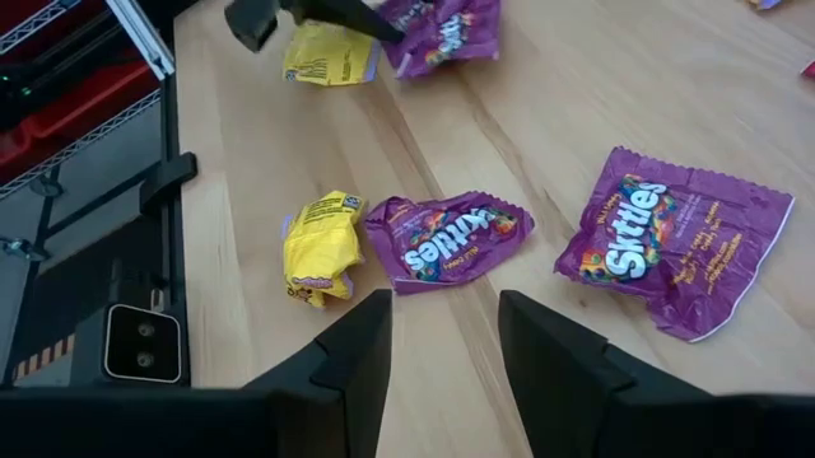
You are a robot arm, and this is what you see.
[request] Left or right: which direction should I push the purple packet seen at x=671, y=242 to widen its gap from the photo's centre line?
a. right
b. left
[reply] a. right
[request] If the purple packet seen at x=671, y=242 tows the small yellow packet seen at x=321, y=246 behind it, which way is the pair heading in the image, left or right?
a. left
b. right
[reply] b. right
